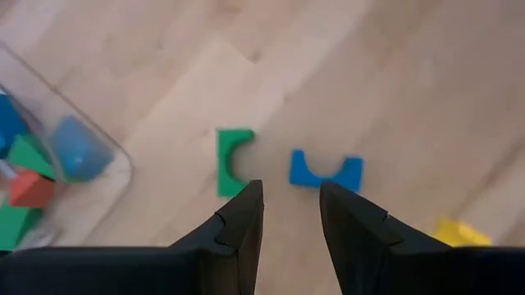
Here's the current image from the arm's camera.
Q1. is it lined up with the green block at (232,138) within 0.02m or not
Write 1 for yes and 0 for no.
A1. 0

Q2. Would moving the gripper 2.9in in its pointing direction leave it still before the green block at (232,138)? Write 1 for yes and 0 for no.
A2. 1

